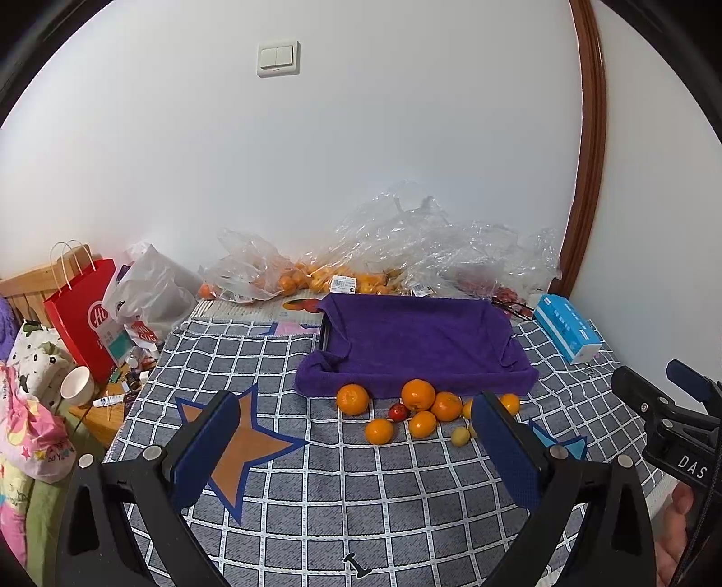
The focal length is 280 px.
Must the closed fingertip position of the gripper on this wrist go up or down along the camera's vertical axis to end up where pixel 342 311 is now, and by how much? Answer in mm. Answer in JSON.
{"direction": "up", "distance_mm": 39}

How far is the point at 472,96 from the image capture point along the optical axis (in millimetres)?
434

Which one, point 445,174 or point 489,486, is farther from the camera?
point 445,174

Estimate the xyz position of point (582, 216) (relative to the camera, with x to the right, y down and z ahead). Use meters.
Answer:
(0.628, -0.270, 0.546)

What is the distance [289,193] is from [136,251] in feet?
1.555

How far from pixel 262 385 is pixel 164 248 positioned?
51.7cm

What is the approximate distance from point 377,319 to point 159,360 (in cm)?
40.2

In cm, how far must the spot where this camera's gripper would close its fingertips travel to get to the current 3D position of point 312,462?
20.1

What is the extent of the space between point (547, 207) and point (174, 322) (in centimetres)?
99.1

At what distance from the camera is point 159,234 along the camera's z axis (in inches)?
22.58

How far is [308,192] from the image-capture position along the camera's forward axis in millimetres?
559

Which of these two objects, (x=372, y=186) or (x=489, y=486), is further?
(x=372, y=186)

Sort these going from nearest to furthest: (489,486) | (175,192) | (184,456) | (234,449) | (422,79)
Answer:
(184,456), (489,486), (234,449), (422,79), (175,192)

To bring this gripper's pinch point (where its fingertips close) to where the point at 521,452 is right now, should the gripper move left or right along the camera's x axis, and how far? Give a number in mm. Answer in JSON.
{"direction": "right", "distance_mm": 50}

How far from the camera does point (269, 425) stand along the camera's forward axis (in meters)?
0.315

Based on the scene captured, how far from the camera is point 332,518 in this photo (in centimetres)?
22.3

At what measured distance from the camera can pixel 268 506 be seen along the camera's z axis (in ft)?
0.747

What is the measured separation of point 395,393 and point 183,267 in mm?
623

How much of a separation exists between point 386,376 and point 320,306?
0.193 m

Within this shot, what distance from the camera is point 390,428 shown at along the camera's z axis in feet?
1.010

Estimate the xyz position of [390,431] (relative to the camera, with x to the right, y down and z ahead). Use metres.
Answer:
(0.039, 0.138, 0.306)

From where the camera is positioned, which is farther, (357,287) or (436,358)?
(357,287)

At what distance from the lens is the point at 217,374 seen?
38.3cm

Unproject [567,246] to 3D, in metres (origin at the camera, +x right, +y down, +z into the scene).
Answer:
(0.610, -0.195, 0.618)

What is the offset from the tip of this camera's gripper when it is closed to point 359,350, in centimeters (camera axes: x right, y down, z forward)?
(0.5, 2.3, 31.1)

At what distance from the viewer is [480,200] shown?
0.576m

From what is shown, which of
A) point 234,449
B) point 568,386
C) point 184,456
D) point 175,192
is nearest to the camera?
point 184,456
